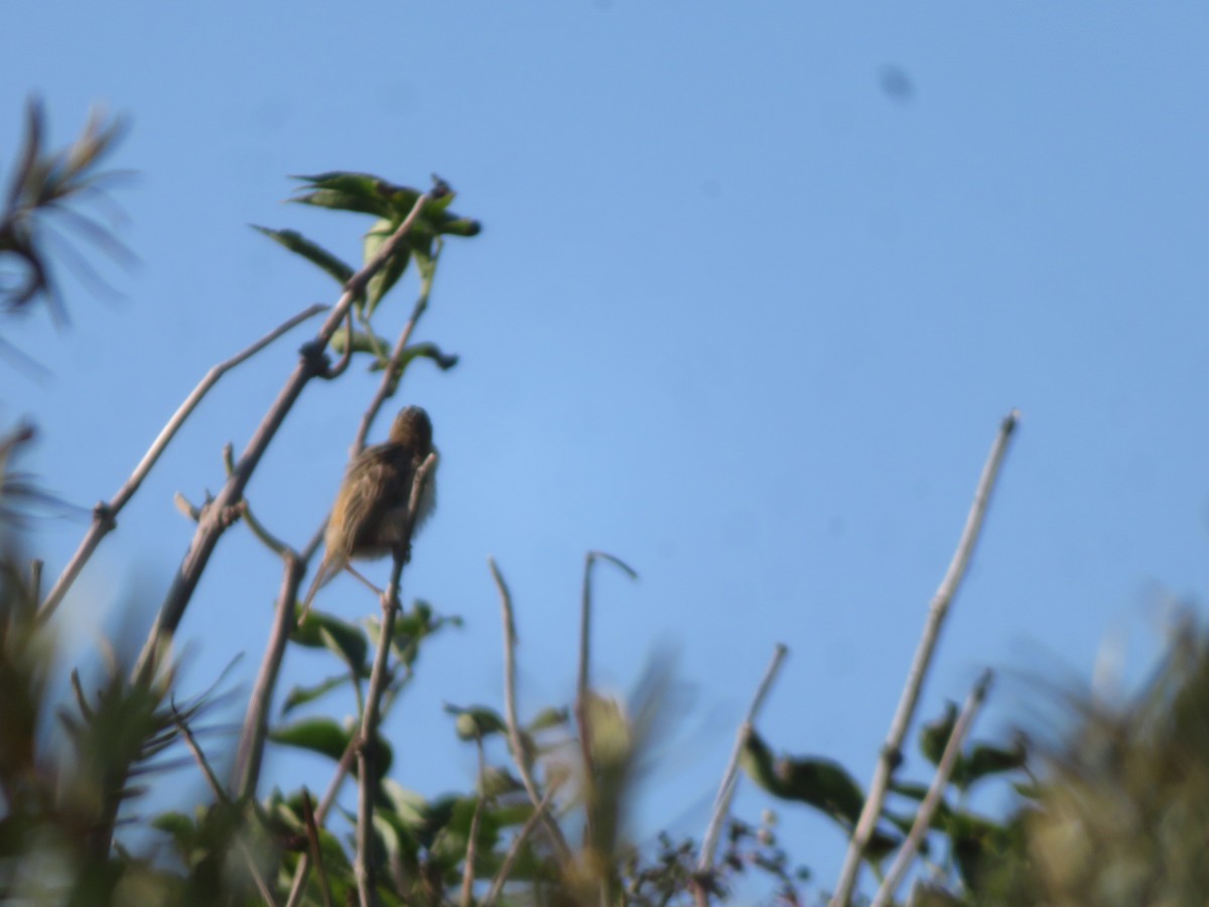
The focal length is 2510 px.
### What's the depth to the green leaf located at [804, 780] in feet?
4.1ft

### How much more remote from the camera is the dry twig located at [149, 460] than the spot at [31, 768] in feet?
1.2ft

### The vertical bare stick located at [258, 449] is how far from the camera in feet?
4.1ft

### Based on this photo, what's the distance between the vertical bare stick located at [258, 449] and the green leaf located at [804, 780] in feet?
1.0ft

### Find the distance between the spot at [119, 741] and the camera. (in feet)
2.9ft

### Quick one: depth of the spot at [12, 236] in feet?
3.9ft

